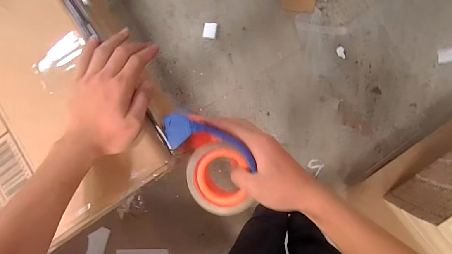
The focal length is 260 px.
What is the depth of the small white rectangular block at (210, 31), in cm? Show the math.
Edges: (210, 22), (210, 39)
Physical size ≈ 8.0 cm
Size in the image = 39 - 22 = 17 px
Depth = focal length · physical size / size in the image = 260 · 8.0 / 17 = 122.4 cm
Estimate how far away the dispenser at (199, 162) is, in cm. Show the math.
Edges: (182, 114), (229, 215)
Physical size ≈ 15.0 cm
Size in the image = √((229 - 182)² + (215 - 114)²) = 111 px
Depth = focal length · physical size / size in the image = 260 · 15.0 / 111 = 35.1 cm
